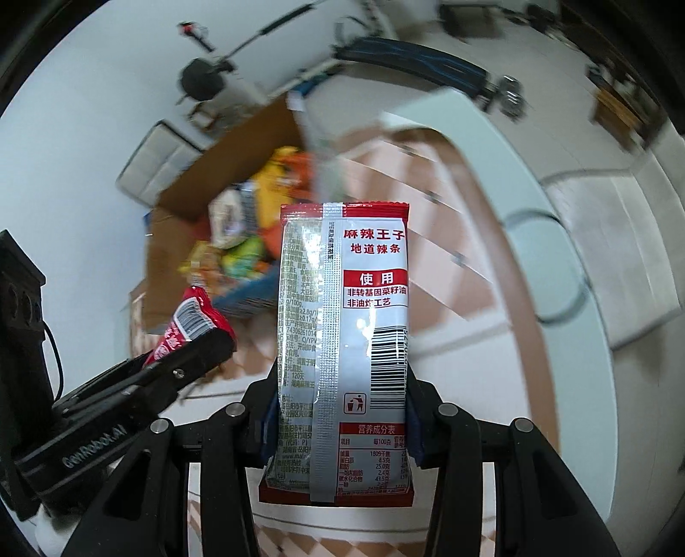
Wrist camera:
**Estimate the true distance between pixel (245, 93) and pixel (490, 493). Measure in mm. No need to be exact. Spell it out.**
two thousand three hundred twenty-one millimetres

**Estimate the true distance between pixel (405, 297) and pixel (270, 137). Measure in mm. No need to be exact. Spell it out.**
three hundred fifty-nine millimetres

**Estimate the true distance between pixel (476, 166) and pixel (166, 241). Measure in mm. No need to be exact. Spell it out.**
five hundred six millimetres

